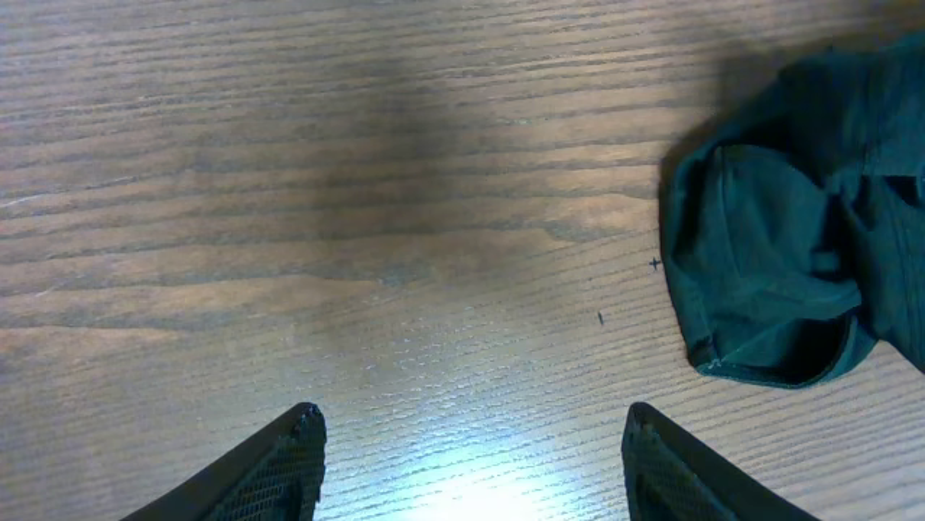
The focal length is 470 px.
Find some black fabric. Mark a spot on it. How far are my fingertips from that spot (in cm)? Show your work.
Where the fingertips would meet: pixel (461, 427), depth ≈ 9.5 cm
Black fabric: pixel (795, 201), depth ≈ 18.1 cm
Ahead = object depth - fingertip depth = 18.1 - 9.5 = 8.6 cm
Right of the fingertips ≈ 12.9 cm
Down from the fingertips ≈ -5.7 cm
Distance = sqrt(ahead^2 + right^2 + down^2) = sqrt(8.6^2 + 12.9^2 + (-5.7)^2) = 16.5 cm
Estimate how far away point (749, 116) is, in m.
0.202
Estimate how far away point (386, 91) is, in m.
0.222
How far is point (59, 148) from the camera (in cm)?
20.0
